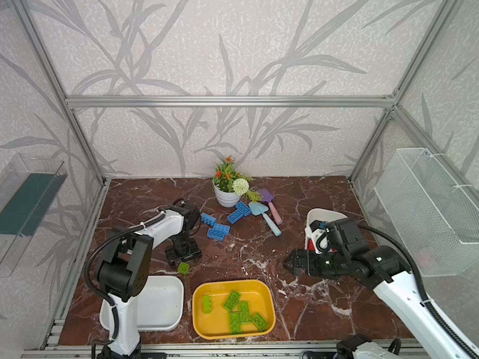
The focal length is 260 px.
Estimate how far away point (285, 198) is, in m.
1.16
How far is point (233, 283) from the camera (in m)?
0.92
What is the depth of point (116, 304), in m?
0.56
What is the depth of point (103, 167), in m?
1.22
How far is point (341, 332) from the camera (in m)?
0.81
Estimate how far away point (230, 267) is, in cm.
94.9
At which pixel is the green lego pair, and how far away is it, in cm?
(258, 319), 81.5 cm
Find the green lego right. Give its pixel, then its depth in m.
(230, 302), 0.851 m
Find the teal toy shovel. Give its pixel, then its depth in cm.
(256, 208), 109.7 cm
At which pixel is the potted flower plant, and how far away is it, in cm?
(230, 186), 101.3 cm
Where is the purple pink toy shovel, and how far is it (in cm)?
(266, 196), 116.2 cm
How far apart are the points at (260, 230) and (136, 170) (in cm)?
63.9
